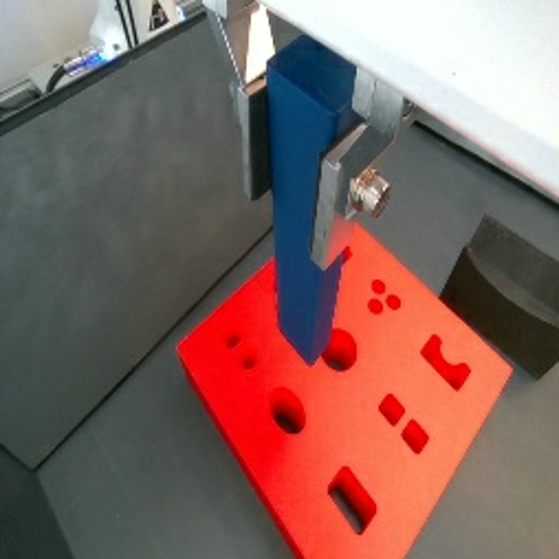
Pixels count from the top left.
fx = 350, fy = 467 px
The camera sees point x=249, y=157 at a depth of 6 in.
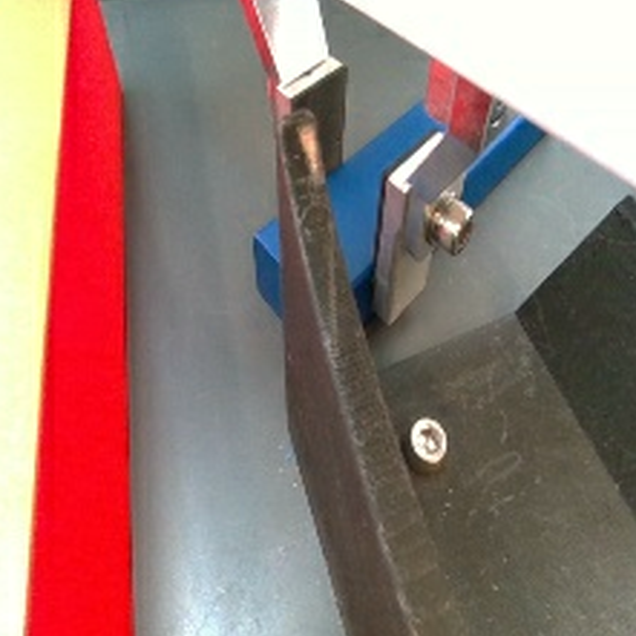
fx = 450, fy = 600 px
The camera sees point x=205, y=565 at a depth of 4 in.
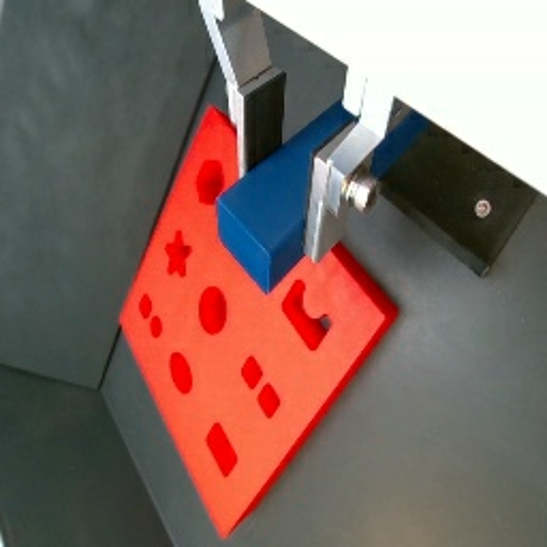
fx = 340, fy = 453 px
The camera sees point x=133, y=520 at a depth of 17 in.
